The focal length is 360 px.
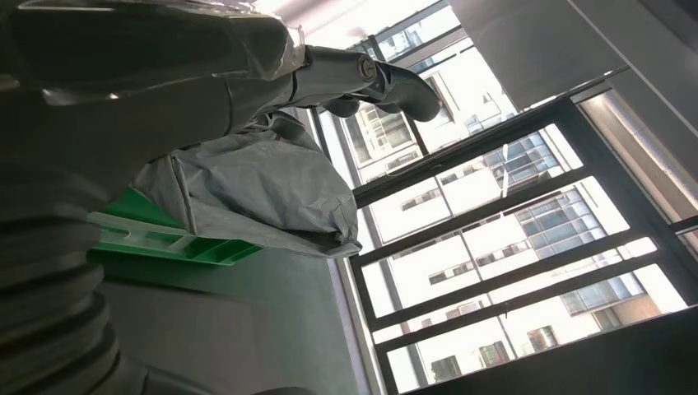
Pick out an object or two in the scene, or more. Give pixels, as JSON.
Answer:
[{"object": "crate", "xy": [164, 242]}]

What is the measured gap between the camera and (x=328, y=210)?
0.764 feet
